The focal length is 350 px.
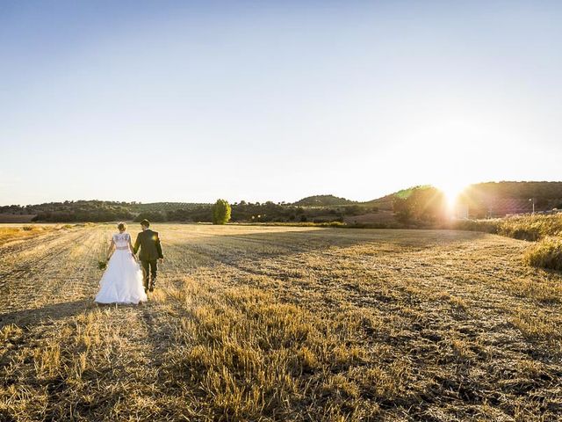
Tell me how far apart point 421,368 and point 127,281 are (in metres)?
8.32

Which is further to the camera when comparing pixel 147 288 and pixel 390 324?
pixel 147 288

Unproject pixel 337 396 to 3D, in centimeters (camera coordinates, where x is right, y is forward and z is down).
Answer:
(79, 488, 258)

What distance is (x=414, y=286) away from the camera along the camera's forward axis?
11.6 metres

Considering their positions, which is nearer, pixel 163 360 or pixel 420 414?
pixel 420 414

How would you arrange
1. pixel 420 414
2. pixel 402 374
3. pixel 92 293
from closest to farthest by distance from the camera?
1. pixel 420 414
2. pixel 402 374
3. pixel 92 293

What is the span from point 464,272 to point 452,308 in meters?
5.35

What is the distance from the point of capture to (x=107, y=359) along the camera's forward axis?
6188 millimetres

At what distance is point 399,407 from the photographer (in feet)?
15.3

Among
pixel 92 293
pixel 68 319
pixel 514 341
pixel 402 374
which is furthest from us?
pixel 92 293

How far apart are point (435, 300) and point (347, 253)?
11.1 meters

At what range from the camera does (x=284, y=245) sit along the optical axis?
26.8 meters

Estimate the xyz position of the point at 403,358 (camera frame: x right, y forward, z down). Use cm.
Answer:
(215, 614, 258)

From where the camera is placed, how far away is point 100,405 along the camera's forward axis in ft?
15.6

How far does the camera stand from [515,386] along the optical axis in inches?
203

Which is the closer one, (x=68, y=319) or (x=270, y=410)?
(x=270, y=410)

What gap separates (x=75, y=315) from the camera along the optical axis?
355 inches

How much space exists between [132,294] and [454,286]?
1018 centimetres

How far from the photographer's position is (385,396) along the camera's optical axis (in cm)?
492

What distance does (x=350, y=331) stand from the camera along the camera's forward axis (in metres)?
7.34

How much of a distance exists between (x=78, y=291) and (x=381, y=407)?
11.0m

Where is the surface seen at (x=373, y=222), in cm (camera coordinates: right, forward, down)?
(1958, 7412, 251)

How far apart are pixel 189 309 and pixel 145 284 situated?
3.79 meters
